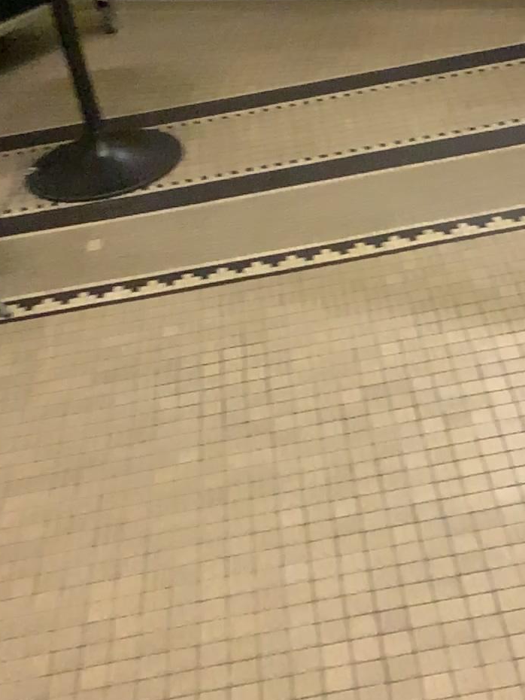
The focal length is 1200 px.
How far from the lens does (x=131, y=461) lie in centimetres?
218

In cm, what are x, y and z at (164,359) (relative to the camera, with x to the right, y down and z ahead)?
(-20, 2, 245)

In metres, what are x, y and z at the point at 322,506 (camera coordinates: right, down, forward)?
(0.10, 0.26, 1.98)

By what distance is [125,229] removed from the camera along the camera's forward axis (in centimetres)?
298

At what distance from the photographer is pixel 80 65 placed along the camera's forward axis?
329 cm

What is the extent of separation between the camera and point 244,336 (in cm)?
247

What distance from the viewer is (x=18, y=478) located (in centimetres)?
221

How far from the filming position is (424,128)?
3183 mm

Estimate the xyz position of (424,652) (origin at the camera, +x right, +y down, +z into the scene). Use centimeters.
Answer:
(23, 43, 168)

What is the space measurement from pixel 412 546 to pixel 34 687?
0.60 m

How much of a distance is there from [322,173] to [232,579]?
1.45 m

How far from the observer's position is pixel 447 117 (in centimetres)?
322

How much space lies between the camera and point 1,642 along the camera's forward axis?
187 centimetres

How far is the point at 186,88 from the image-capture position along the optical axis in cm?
372
